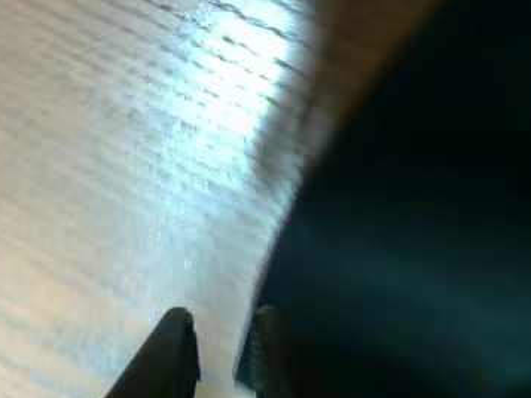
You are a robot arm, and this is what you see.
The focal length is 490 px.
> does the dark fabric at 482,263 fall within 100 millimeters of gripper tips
Yes
